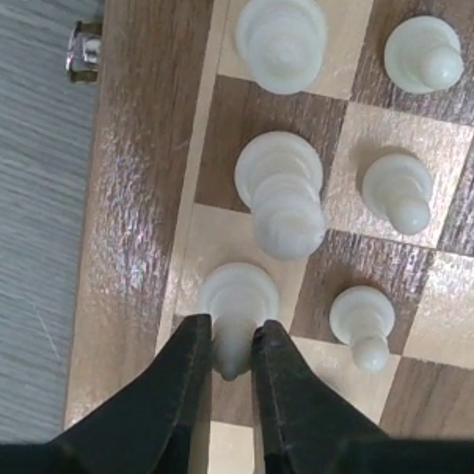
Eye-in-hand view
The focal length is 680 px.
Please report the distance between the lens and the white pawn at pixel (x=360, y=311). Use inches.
around 6.5 inches
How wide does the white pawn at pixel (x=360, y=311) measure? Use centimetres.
around 2.0 centimetres
